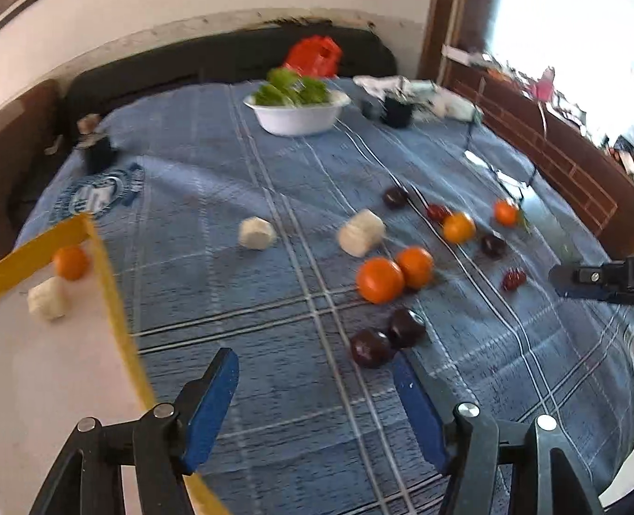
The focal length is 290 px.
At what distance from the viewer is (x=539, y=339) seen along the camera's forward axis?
198mm

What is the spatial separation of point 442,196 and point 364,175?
0.327 feet

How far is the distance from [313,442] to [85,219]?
297mm

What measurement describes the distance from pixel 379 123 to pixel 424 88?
18.8cm

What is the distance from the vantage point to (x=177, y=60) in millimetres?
1079

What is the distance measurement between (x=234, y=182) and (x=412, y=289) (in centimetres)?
21.6

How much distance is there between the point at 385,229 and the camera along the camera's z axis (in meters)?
0.28

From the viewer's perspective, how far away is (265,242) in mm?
245

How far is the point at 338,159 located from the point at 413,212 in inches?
4.70

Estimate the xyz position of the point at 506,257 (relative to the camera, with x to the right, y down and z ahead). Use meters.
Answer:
(0.207, -0.003, 0.264)

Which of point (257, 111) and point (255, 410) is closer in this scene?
point (255, 410)

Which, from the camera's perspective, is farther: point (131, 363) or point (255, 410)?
point (255, 410)

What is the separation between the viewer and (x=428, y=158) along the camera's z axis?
0.39 meters

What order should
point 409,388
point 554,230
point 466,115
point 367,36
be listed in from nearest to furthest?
point 409,388
point 554,230
point 466,115
point 367,36

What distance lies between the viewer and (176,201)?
0.29 meters

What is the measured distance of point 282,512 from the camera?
0.376 ft

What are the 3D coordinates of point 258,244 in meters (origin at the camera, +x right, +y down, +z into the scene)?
(-0.050, -0.011, 0.246)

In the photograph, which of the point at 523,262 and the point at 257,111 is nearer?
the point at 523,262

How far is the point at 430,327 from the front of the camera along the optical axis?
20.9 centimetres

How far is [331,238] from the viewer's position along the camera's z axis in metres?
0.27

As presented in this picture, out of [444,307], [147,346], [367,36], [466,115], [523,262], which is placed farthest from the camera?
[367,36]

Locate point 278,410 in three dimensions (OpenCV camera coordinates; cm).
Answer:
(-2.5, 9.7, 16.2)

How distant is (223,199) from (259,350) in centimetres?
17.5
